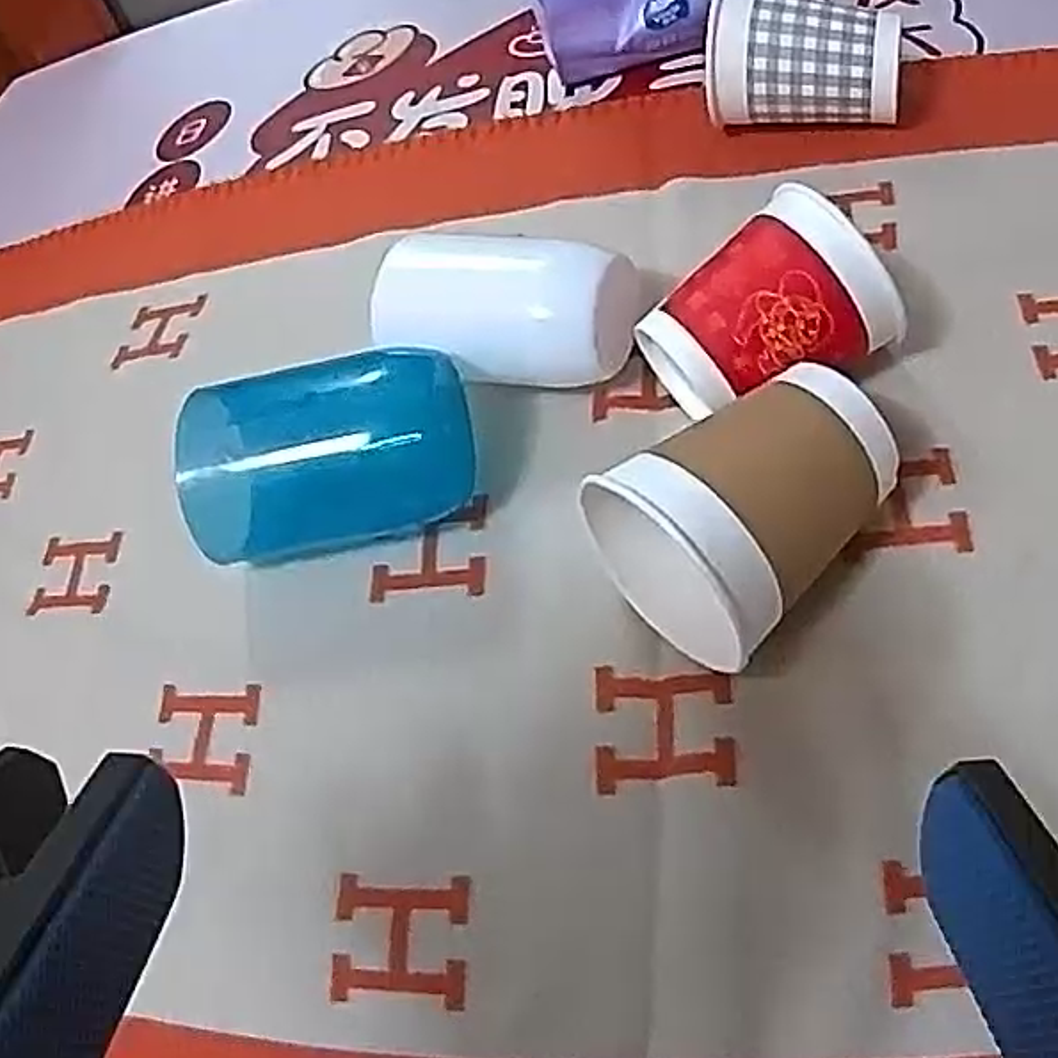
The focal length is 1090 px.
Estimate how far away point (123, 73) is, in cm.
80.9
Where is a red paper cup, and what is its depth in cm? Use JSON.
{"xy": [793, 283], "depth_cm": 37.3}
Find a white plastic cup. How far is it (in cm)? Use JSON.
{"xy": [507, 308], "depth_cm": 41.6}
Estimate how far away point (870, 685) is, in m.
0.341
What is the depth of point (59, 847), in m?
0.098
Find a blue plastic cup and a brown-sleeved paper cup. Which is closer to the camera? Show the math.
Blue plastic cup: at (329, 452), depth ≈ 40.2 cm
Brown-sleeved paper cup: at (715, 523), depth ≈ 31.8 cm
Depths: 31.8 < 40.2
Answer: brown-sleeved paper cup
